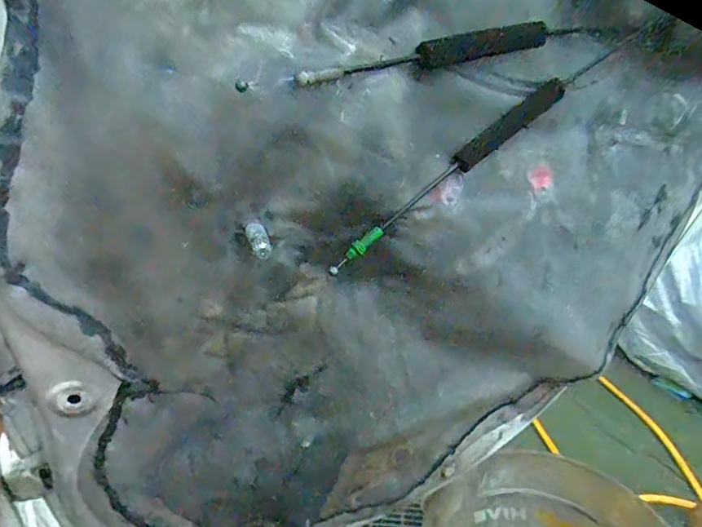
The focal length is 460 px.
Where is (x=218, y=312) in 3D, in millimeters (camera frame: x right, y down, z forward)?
(-96, 36, 335)

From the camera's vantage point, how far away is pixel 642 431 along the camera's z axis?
1.03 metres

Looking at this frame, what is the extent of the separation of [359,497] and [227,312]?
0.961 feet

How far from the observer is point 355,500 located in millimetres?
504

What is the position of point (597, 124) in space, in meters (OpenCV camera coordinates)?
(0.203, -0.115, 0.383)

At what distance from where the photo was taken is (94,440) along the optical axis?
0.35m

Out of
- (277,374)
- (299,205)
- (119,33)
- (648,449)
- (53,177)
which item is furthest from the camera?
(648,449)

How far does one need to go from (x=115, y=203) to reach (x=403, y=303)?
227 mm

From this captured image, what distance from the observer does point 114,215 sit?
281 millimetres

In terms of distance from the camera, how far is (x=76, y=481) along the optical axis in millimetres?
363

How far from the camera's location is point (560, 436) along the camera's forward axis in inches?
41.99

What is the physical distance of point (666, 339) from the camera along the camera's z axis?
107.0 centimetres

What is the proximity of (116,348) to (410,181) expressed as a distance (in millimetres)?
234

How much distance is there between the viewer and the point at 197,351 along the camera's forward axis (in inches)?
13.43

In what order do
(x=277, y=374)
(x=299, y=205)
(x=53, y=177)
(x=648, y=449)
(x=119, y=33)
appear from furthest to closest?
(x=648, y=449) → (x=277, y=374) → (x=299, y=205) → (x=53, y=177) → (x=119, y=33)

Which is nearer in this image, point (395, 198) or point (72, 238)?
point (72, 238)

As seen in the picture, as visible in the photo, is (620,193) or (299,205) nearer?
(299,205)

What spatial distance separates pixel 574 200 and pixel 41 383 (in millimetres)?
424

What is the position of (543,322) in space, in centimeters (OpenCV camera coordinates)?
(18.1, 5.6, 43.8)

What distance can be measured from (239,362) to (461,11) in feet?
1.02

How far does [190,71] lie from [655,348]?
1.20m

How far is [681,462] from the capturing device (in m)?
0.98

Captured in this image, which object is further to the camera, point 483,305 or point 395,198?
point 483,305
